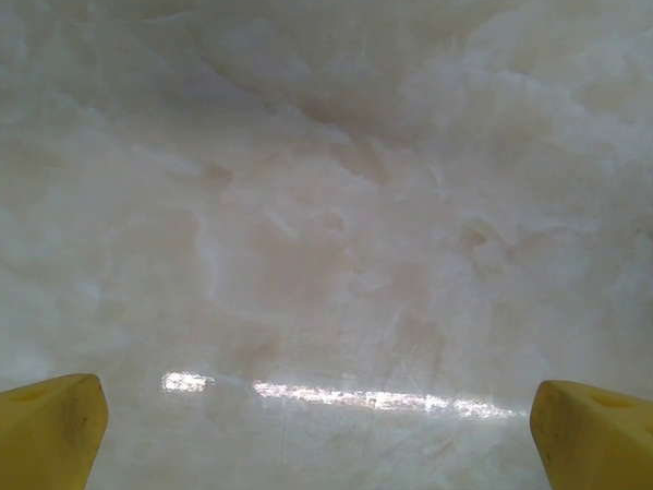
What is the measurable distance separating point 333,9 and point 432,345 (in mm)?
160

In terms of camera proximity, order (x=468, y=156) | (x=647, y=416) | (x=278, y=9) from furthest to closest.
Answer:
(x=468, y=156)
(x=278, y=9)
(x=647, y=416)

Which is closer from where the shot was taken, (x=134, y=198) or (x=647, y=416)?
(x=647, y=416)

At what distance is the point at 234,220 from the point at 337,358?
81mm

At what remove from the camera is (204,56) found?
0.177 meters

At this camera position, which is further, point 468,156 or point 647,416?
point 468,156

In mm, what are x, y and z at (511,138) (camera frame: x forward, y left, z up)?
(199, -86, 49)

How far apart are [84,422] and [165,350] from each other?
111mm

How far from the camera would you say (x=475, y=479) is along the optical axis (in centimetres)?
22.6

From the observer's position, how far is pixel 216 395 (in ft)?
0.659

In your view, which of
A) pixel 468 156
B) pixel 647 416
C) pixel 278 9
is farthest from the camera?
pixel 468 156

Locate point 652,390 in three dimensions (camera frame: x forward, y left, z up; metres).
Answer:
(0.230, -0.173, -0.077)

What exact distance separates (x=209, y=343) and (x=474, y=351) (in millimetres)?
129

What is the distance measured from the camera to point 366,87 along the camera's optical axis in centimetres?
18.7

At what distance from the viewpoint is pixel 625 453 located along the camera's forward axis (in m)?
0.069

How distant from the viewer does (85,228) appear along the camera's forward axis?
0.596 ft

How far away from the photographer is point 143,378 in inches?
7.68

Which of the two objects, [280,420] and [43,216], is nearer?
[43,216]

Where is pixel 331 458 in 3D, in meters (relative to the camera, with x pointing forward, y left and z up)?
(0.214, -0.003, -0.107)

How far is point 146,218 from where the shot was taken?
184mm

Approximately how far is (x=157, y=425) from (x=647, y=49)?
288 mm

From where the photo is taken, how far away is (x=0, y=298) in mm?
182

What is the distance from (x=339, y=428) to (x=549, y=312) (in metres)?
0.119
